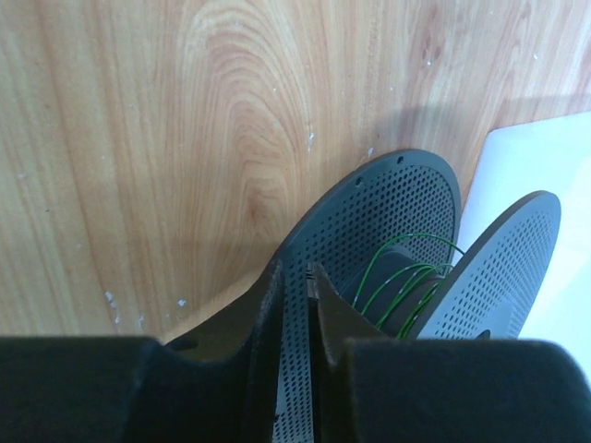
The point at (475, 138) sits 25 cm from the camera.
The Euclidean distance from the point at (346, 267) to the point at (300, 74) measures 9 cm.
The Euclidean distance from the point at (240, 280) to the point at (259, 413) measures 8 cm.
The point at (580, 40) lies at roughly 31 cm from the camera.
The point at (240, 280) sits 16 cm from the camera.
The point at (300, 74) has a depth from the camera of 14 cm.
